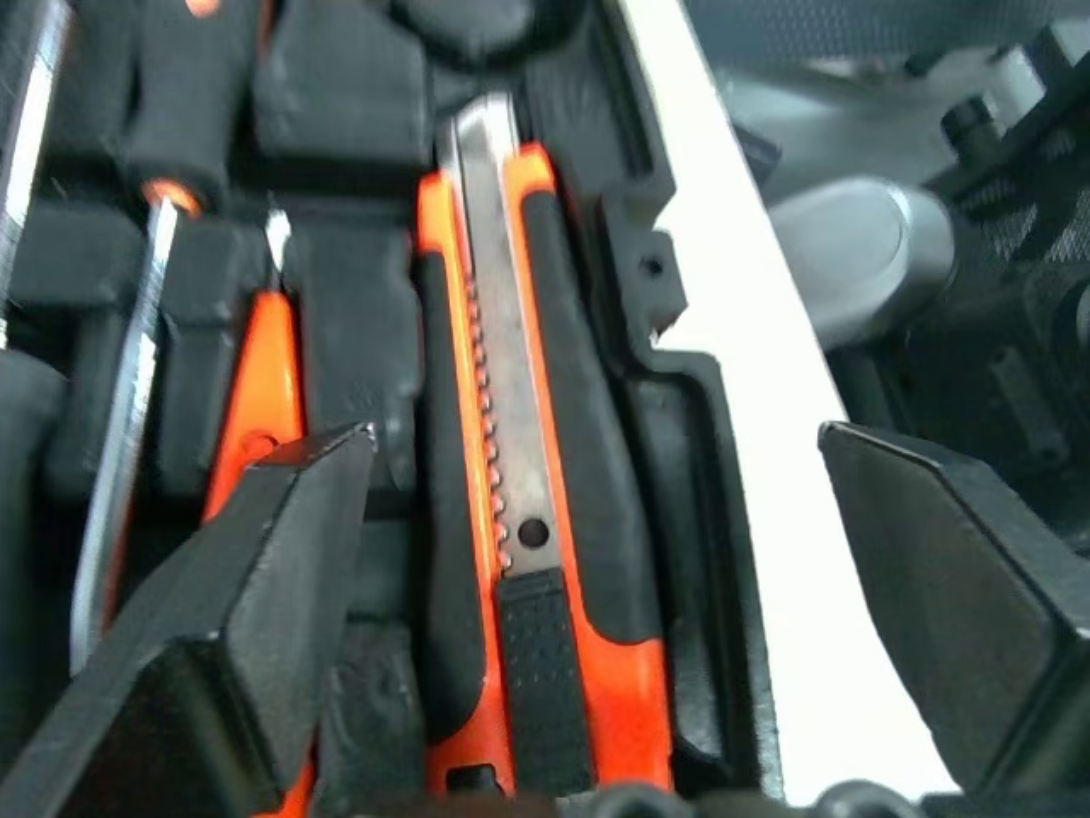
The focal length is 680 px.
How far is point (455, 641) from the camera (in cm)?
10.3
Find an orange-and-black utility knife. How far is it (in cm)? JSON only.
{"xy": [542, 639], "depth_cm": 10.3}
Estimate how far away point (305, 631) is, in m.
0.07
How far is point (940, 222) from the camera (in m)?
0.35
